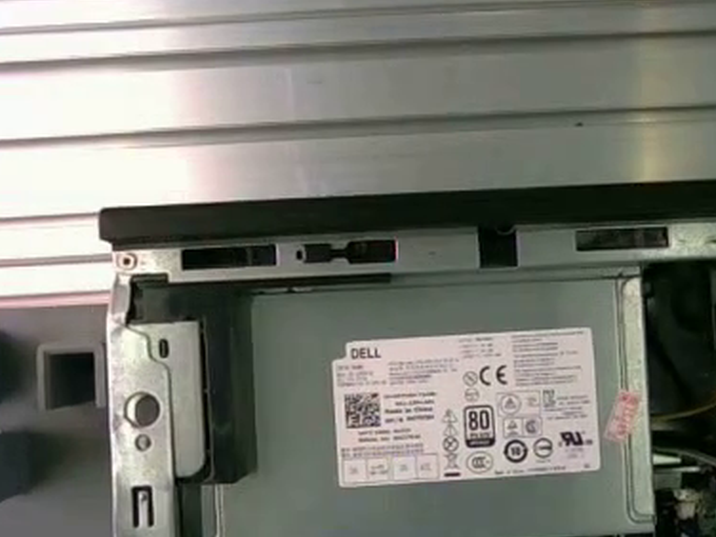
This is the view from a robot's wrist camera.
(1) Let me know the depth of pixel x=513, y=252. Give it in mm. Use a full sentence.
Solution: The camera sees pixel x=513, y=252 at a depth of 212 millimeters.
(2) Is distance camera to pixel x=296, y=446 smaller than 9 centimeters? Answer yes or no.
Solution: no
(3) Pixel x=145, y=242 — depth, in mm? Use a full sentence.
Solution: The distance from the camera to pixel x=145, y=242 is 215 millimeters.
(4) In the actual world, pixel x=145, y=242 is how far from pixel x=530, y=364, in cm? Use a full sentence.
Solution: The estimated distance from pixel x=530, y=364 to pixel x=145, y=242 is 11.5 centimeters.
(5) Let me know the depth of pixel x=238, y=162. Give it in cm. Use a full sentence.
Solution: The z-distance from the camera to pixel x=238, y=162 is 39.0 centimeters.
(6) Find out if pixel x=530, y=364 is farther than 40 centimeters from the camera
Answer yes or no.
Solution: no
